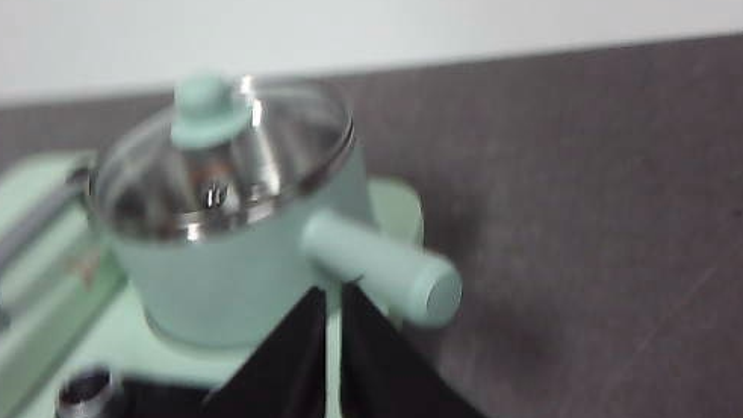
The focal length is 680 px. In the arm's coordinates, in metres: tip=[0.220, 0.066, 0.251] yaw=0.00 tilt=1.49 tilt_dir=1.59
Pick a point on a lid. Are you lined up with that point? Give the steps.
Lid: pixel (235, 150)
Spot straight below the gripper: below the image
Offset right in the image ~ -0.072 m
Offset up in the image ~ 0.232 m
Image right, in the arm's axes = (cos(yaw), sin(yaw)) = (cos(0.00), sin(0.00)) = (1.000, 0.000)
Image up, in the arm's axes = (-sin(yaw), cos(yaw)) = (0.000, 1.000)
Move = offset right * image right + offset up * image up = -0.072 * (1.000, 0.000) + 0.232 * (0.000, 1.000) = (-0.072, 0.232) m
Goal = tip + move = (0.220, 0.066) + (-0.072, 0.232) = (0.148, 0.298) m
Length of the move = sqrt((-0.072)**2 + 0.232**2) = 0.243 m
Lined up (within 0.02 m)? 0.243 >= 0.02, so no
